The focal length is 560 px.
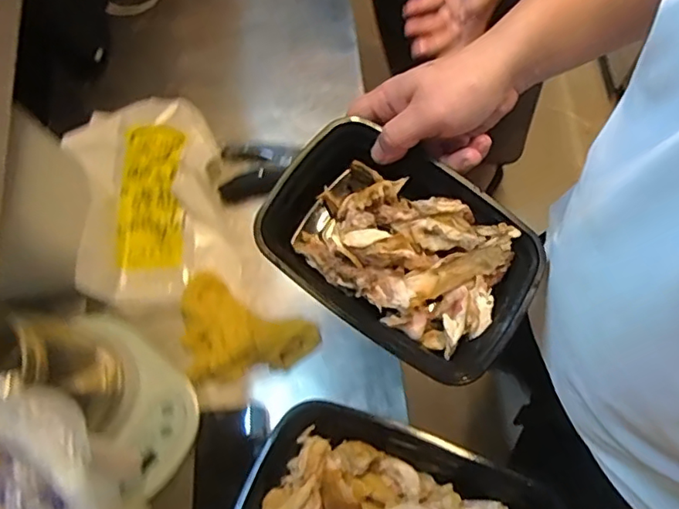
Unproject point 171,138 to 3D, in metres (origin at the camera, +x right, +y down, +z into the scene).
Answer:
(-0.221, -0.155, 0.778)

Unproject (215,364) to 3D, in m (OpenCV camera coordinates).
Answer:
(-0.138, 0.124, 0.662)

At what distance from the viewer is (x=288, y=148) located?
738mm

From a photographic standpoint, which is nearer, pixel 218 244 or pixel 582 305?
pixel 582 305

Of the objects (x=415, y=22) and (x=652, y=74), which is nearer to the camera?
(x=652, y=74)

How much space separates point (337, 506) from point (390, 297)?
0.147 meters

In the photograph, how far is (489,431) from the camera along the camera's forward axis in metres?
0.769

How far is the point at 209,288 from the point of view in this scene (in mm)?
700

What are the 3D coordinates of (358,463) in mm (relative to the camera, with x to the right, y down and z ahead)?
(14, 142, 389)

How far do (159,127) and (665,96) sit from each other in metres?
0.657

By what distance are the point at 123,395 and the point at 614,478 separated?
0.502m

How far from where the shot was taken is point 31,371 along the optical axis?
0.531m

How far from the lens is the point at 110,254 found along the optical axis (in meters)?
0.733

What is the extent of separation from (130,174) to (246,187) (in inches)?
5.93

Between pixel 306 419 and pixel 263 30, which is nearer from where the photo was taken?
pixel 306 419

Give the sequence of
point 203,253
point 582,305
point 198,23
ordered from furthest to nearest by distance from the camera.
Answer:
point 198,23 > point 203,253 > point 582,305

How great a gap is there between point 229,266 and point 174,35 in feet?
1.296

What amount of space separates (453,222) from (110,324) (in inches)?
17.66

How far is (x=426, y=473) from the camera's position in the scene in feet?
1.337

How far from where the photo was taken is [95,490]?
35.0cm

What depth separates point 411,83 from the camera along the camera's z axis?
41.8cm

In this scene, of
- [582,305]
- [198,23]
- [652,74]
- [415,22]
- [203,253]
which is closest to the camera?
[652,74]

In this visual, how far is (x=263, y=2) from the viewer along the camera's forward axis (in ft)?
2.795
